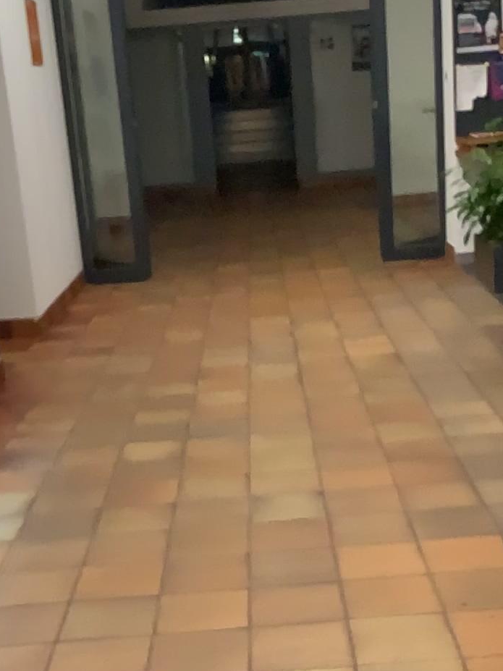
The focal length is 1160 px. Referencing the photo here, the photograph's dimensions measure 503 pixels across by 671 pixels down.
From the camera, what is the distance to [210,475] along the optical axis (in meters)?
4.11

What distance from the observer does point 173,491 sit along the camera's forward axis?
13.0ft

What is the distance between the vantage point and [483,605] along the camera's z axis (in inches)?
116

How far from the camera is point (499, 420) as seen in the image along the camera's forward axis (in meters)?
4.46

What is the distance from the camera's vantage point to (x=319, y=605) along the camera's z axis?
3021 mm

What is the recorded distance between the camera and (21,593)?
3227 millimetres
